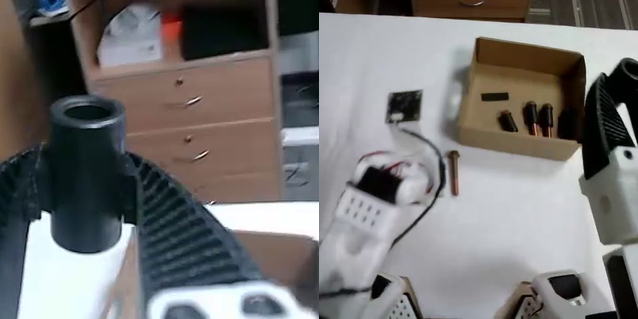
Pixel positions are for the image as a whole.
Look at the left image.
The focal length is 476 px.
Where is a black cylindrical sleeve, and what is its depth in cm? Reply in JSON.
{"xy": [87, 156], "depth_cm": 12.9}
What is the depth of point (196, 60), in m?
1.507
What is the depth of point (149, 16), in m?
1.627
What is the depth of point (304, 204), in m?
0.631
